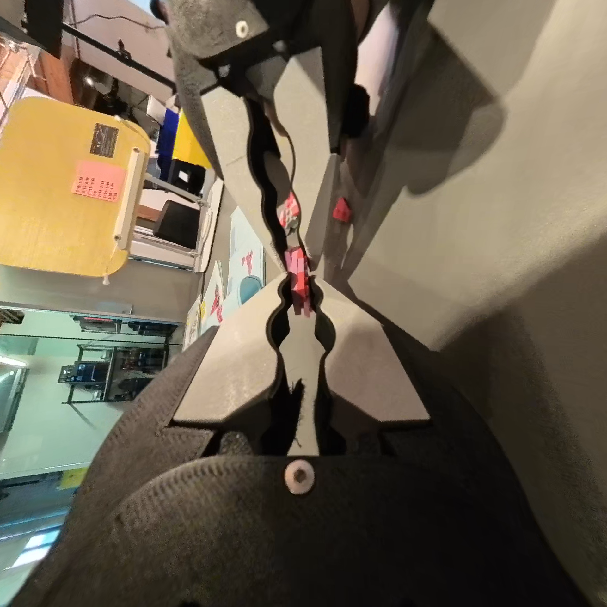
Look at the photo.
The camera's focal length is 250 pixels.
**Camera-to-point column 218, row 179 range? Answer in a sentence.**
In camera coordinates, point column 218, row 179 has a depth of 605 millimeters.

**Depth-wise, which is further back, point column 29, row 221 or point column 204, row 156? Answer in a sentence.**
Of point column 29, row 221 and point column 204, row 156, the more remote from the camera is point column 204, row 156.

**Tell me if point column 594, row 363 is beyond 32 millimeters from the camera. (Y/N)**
Y

